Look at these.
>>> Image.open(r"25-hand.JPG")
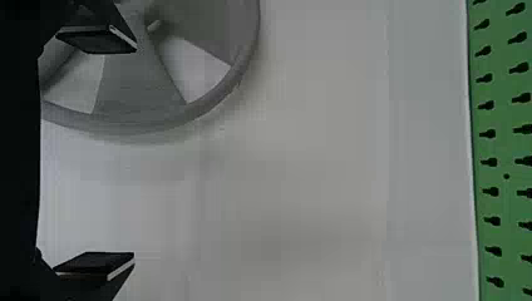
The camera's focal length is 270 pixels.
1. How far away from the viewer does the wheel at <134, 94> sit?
11 inches
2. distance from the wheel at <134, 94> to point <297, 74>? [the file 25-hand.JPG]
8 inches
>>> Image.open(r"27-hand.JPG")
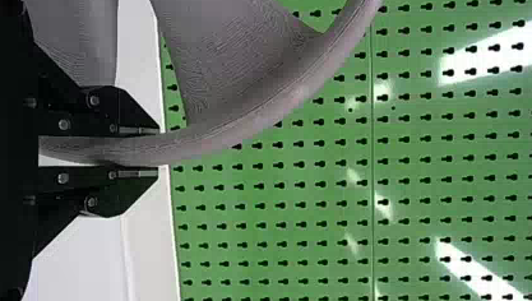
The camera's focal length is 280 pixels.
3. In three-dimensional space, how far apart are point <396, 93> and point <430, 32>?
6 inches
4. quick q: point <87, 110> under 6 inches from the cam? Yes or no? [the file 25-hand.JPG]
No
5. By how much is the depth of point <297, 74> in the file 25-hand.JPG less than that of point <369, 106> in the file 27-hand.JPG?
11 inches
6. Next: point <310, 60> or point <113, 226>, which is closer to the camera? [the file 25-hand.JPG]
Point <113, 226>
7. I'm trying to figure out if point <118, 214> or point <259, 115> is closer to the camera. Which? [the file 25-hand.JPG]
Point <118, 214>
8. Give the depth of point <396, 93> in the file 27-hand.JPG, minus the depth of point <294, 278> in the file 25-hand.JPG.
11 inches
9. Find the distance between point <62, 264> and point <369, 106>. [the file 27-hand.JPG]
25 inches
